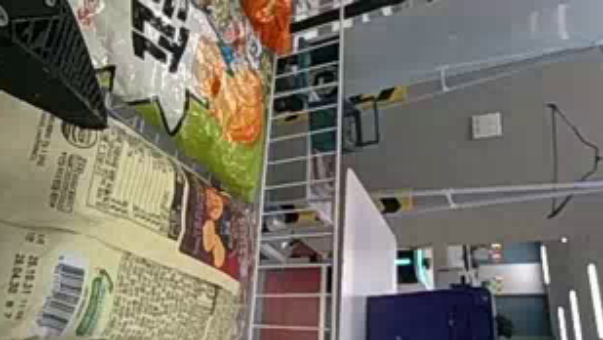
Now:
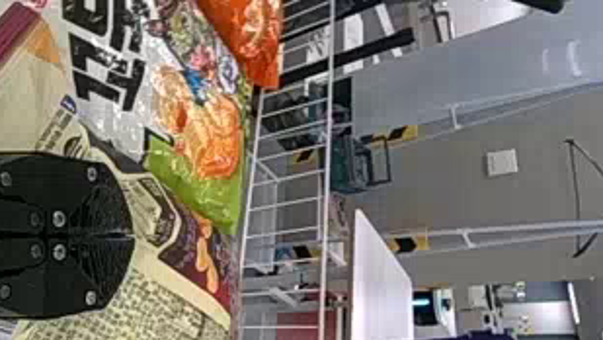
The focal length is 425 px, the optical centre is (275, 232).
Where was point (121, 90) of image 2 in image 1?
[168, 53]
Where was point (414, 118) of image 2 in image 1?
[407, 79]
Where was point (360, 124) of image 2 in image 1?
[351, 84]
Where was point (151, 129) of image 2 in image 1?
[191, 92]
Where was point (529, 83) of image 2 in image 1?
[517, 46]
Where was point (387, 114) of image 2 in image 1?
[379, 75]
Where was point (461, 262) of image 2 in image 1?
[443, 222]
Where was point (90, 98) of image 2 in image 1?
[144, 57]
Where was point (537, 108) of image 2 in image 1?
[523, 72]
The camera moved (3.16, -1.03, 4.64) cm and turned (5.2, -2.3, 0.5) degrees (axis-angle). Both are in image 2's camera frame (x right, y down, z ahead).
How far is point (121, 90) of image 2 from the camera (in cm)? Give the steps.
In image 1: (168, 53)
Lens distortion: small
Without the rotation = (168, 53) rotated by (-5.2, 2.3, -0.5) degrees = (188, 99)
Disparity in x = 188 - 121 = 67 px
Pixels from centre = 188 - 275 = -87 px
Depth = (focal length * move right - pixels from centre * move ahead) / disparity = (425 * 3.16 - (-87) * 4.64) / 67 = (1343 - (-403.68)) / 67 = 1746.68 / 67 = 26.1 cm
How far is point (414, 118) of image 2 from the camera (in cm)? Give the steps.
In image 1: (407, 79)
Lens distortion: small
Without the rotation = (407, 79) rotated by (-5.2, 2.3, -0.5) degrees = (421, 118)
Disparity in x = 421 - 414 = 7 px, too small to triangulate
Depth ≈ 227.7 cm
